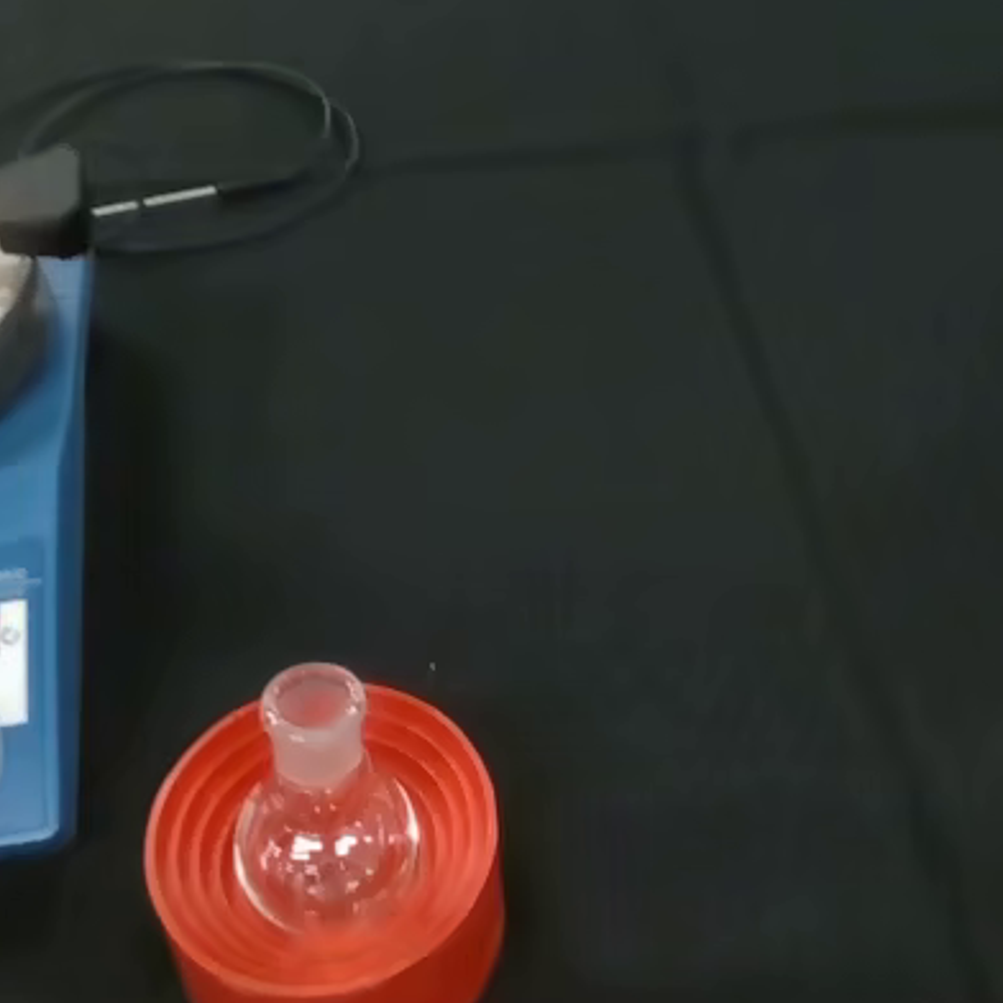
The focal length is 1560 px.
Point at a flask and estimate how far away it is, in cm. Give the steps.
Pixel: (321, 825)
Edge pixels: (257, 788), (415, 819)
Apparent size = √((415 - 257)² + (819 - 788)²) = 161 px
Real size ≈ 4.4 cm
Distance from the camera = focal length × real size / apparent size = 1560 × 4.4 / 161 = 42.6 cm
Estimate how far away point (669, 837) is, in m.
0.471
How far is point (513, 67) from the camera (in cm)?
77.3
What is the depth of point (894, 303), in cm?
64.1
